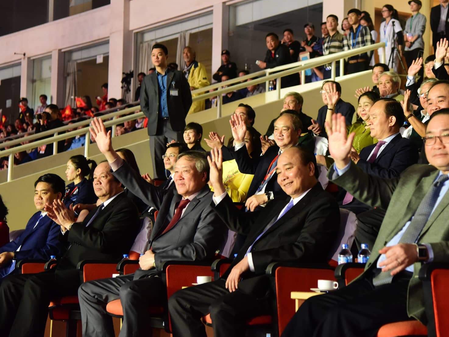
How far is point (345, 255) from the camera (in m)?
3.629
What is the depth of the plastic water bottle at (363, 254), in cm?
377.0
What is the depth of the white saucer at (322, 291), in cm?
324.0
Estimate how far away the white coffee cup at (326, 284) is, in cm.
324.4
